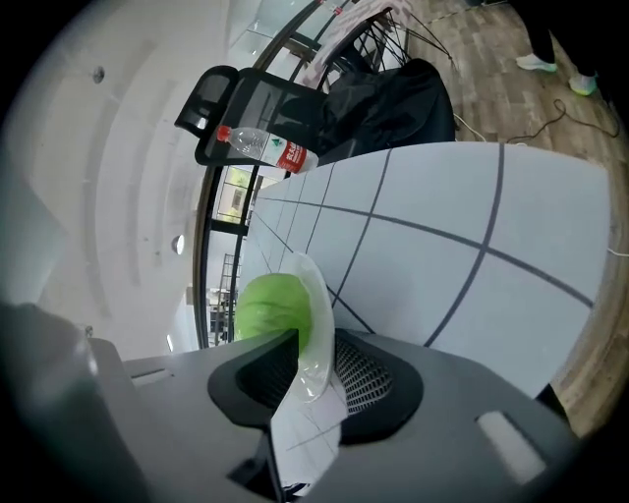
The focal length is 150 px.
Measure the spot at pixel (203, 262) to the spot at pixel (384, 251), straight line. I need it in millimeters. 897
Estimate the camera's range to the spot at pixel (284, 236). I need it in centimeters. 23.6
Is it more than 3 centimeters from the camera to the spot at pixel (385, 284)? yes
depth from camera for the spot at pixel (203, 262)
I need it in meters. 0.699
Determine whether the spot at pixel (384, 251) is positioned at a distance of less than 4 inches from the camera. yes
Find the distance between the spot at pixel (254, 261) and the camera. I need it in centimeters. 43.5
